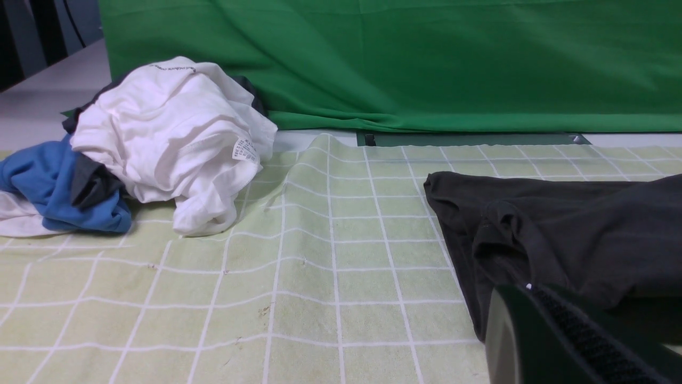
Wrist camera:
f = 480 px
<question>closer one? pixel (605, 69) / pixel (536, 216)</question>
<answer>pixel (536, 216)</answer>
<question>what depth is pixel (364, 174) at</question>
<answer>53.2 centimeters</answer>
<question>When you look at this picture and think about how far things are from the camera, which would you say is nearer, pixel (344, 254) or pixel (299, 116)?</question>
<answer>pixel (344, 254)</answer>
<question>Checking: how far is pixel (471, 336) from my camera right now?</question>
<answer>32.9 centimeters</answer>
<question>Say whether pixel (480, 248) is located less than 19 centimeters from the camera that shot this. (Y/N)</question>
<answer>N</answer>
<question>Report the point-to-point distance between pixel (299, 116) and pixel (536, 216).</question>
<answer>35.7 centimeters</answer>
